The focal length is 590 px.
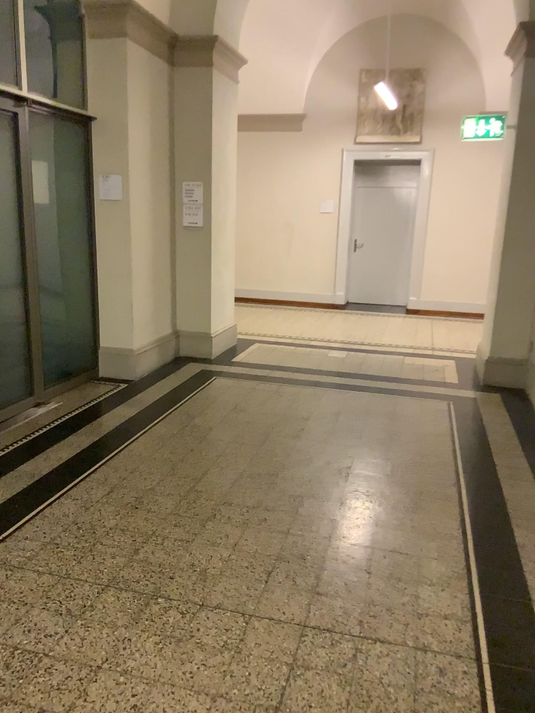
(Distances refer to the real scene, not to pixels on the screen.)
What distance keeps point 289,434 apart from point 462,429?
1.24 m

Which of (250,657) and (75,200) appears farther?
(75,200)

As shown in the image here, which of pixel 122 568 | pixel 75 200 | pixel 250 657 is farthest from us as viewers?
pixel 75 200

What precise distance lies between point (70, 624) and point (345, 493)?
5.20 feet

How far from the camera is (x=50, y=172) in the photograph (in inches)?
175

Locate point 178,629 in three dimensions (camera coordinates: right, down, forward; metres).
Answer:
(-0.32, 1.01, 2.13)

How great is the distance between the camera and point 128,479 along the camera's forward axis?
3295 millimetres

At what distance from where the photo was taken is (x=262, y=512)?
2.98 meters

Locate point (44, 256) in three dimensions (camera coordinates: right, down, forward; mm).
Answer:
(-1672, -697, 4465)

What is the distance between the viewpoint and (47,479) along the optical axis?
10.7 ft

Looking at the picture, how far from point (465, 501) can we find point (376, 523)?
1.87 feet

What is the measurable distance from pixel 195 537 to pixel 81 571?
52 cm

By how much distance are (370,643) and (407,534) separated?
80 cm

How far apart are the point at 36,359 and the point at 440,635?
345cm

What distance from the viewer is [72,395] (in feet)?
15.3

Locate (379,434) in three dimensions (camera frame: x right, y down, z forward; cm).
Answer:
(77, 59, 406)

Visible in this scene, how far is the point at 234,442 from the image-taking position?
3854mm

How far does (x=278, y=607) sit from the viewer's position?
2.27 m

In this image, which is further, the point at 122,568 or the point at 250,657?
the point at 122,568

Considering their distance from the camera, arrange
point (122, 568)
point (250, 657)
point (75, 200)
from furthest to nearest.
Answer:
point (75, 200) → point (122, 568) → point (250, 657)

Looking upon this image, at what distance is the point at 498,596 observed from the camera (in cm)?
239

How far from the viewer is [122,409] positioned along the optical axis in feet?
14.4
